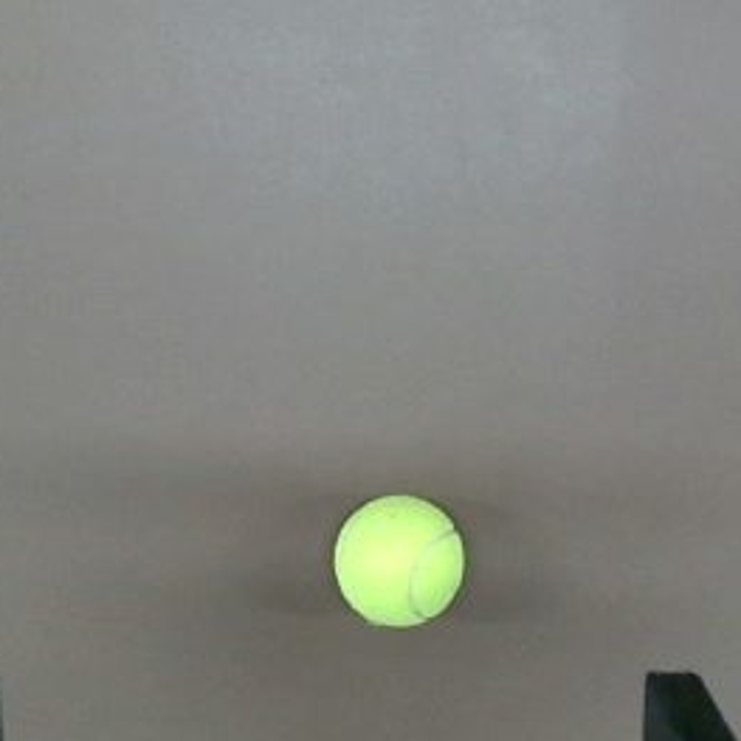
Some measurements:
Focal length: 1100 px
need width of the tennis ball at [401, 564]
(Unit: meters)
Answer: 0.063 m, roughly.
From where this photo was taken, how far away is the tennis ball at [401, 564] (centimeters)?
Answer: About 52.6 cm.
